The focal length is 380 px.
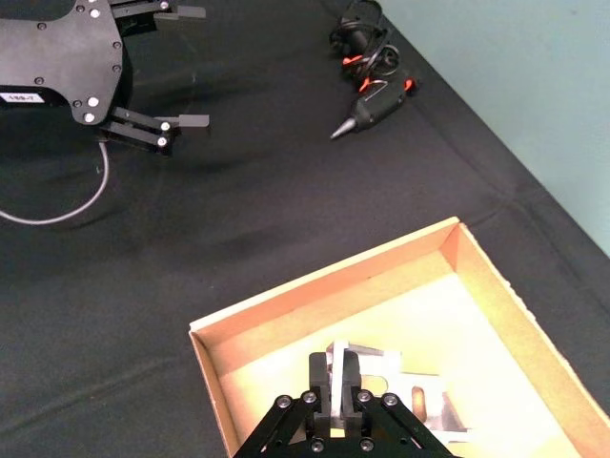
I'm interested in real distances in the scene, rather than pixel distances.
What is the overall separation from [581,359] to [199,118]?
0.316 m

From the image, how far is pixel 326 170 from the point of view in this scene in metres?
0.341

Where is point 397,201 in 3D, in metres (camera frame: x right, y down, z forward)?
(0.082, -0.025, 0.330)

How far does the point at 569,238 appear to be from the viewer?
0.317m

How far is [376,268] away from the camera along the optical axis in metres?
0.279

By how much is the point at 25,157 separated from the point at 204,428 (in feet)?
0.903

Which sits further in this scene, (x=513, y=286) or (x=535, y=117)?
(x=535, y=117)

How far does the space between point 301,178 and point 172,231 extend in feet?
0.387

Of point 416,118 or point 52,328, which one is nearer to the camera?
point 52,328

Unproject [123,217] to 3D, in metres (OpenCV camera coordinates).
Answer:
(-0.146, -0.010, 0.302)

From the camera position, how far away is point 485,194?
1.105 ft

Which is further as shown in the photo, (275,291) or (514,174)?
(514,174)

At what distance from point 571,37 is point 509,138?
18.8cm

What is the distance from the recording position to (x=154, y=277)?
279mm

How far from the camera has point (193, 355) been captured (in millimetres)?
253

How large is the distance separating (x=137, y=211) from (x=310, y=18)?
0.314 m

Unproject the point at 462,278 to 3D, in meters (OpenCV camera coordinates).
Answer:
(0.123, 0.037, 0.291)

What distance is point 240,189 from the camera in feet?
1.061

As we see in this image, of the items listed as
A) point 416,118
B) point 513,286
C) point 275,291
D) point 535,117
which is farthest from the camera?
point 535,117

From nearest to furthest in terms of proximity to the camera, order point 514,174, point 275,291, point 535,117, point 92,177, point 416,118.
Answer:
point 275,291 → point 92,177 → point 514,174 → point 416,118 → point 535,117

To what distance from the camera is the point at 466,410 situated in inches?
9.81

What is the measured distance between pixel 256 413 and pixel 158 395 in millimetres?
64

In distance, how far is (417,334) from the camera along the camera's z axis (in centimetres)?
27.2
